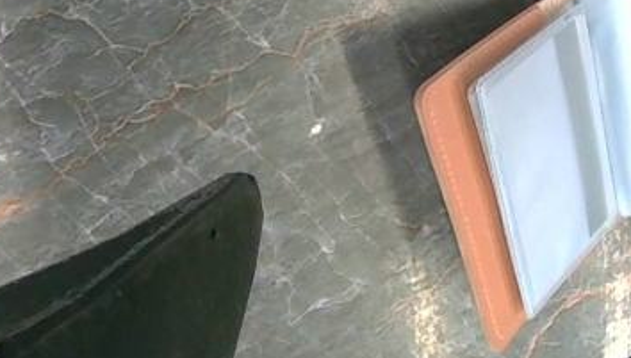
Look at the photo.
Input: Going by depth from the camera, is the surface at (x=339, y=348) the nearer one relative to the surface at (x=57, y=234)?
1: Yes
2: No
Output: 2: No
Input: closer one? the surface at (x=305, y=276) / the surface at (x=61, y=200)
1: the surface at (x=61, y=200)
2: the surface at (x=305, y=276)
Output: 1: the surface at (x=61, y=200)
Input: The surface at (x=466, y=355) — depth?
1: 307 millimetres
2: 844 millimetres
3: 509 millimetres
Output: 1: 307 millimetres
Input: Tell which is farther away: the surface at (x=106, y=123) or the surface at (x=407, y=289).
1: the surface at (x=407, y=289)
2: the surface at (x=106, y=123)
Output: 1: the surface at (x=407, y=289)
